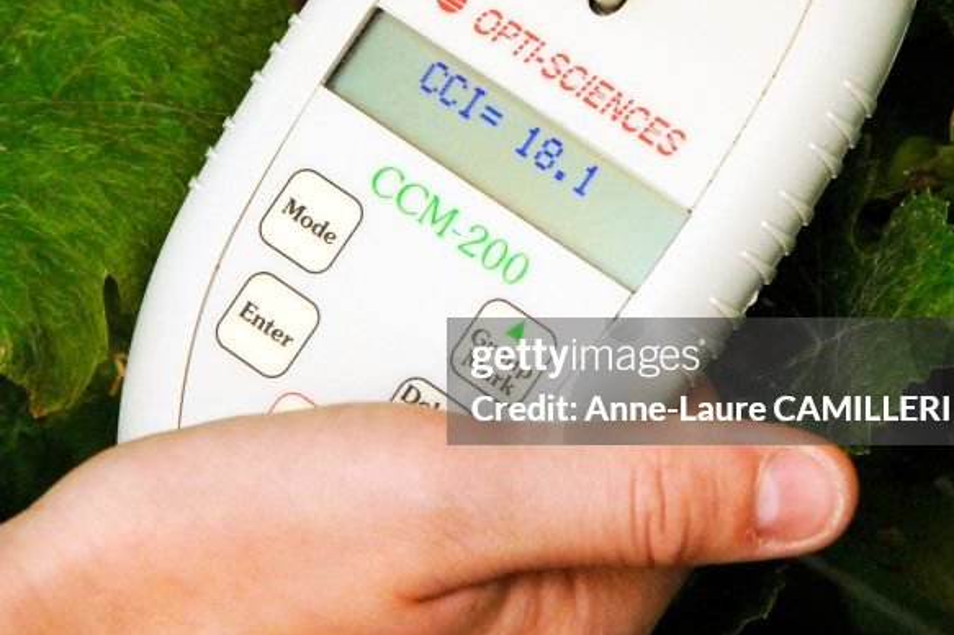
I'd like the distance from the camera to the lcd display screen. Give it in m. Format: JSON
Answer: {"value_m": 0.390}
I want to know how far the point at 490,516 is from the camera. Give it in m. Format: JSON
Answer: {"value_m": 0.371}
Compute the depth of the point at 287,563 in camera coordinates. Give it in m. Format: JSON
Answer: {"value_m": 0.378}
What distance is the point at 784,174 from the camera at? Give it in m. Format: JSON
Answer: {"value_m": 0.376}
Determine whether the point at 306,164 is located at a distance greater than 0.6 m from the camera. Format: JSON
Answer: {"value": false}
how far is the point at 490,516 from the lcd display screen located at 508,149 in real life
Give it in m. Format: JSON
Answer: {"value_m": 0.054}
